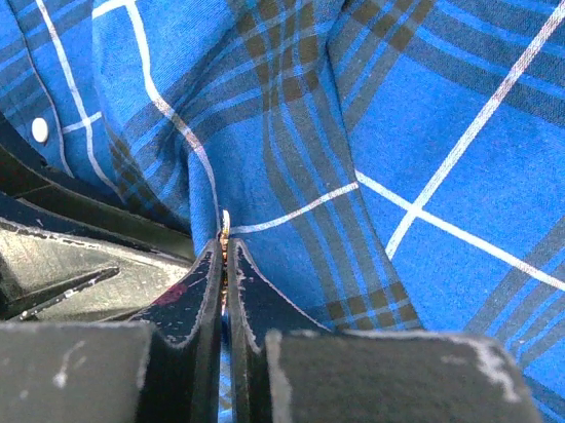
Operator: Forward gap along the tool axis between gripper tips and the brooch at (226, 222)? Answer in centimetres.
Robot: Roughly 2 cm ahead of the tips.
